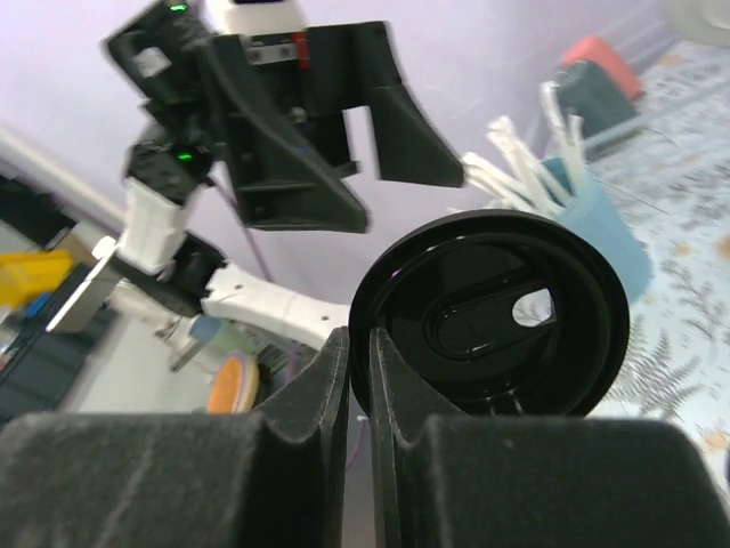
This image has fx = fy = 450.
Q1. Estimate depth: the spot at pixel (449, 170). Reply in plain English.
A1. Its depth is about 27.2 centimeters.

Q2. Is the spot at pixel (156, 46) set back farther from the camera than the spot at pixel (37, 339)? (yes/no)
A2. No

Q3. I need to know if the spot at pixel (348, 73) is closer than 10 centimeters to the camera. (yes/no)
A3. No

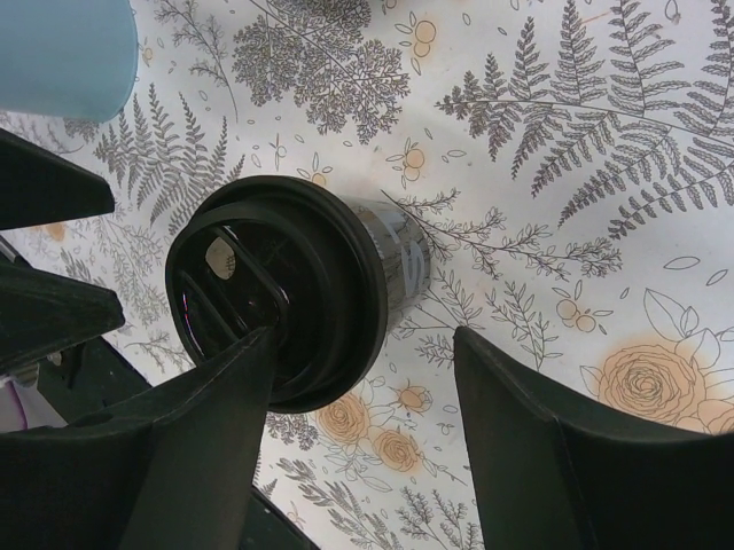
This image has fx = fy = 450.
Q4. Estimate depth: the spot at pixel (556, 394). Reply in plain English.
A4. Its depth is about 8.9 centimeters.

Q5. Is the spot at pixel (181, 485) set back farther from the camera than the spot at pixel (707, 135)? (yes/no)
A5. No

Q6. I need to know if the spot at pixel (428, 319) is closer than 20 centimeters to the camera. (yes/no)
A6. No

